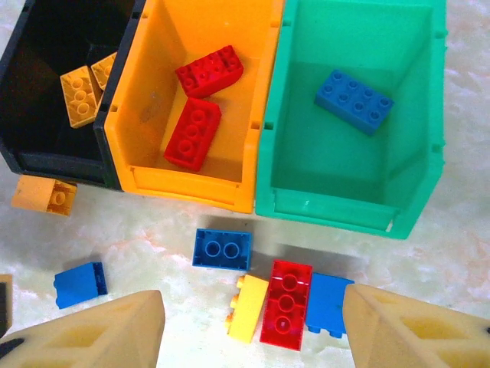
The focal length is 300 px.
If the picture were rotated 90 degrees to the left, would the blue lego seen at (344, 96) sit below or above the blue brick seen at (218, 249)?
above
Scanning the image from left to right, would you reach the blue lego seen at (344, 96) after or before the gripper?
after
